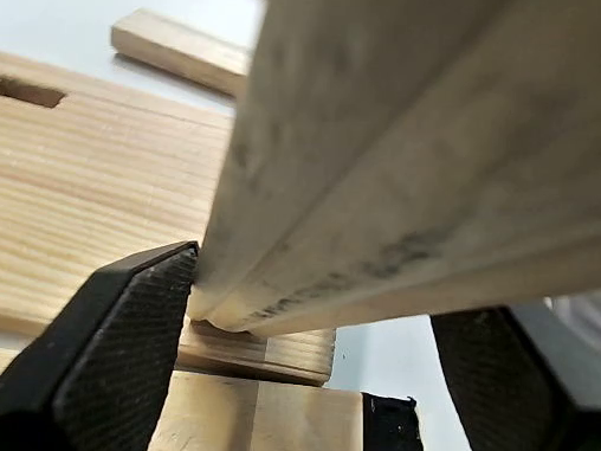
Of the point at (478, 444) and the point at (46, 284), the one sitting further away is the point at (46, 284).
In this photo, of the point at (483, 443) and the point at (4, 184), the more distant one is the point at (4, 184).
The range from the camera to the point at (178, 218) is 15.4 centimetres.
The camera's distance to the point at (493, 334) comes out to 6.5 centimetres.
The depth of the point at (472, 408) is 7.2 centimetres.
